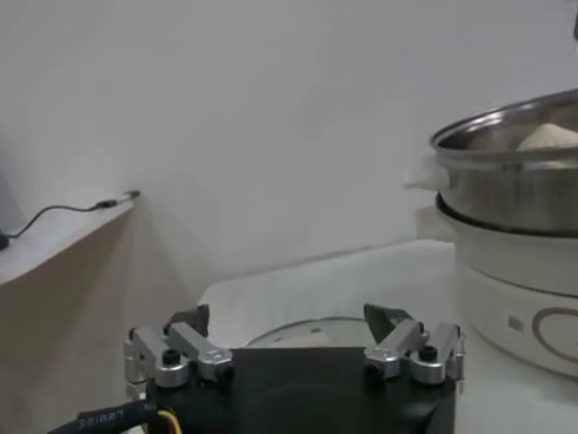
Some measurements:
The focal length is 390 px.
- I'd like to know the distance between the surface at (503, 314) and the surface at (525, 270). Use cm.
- 5.6 centimetres.
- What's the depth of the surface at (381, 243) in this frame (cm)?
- 76.4 centimetres.
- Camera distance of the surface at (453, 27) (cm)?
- 64.8 centimetres.
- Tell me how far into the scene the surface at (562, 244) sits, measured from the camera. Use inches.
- 12.5 inches.
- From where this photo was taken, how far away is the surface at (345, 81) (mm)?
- 684 millimetres.
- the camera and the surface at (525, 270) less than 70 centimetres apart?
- Yes.
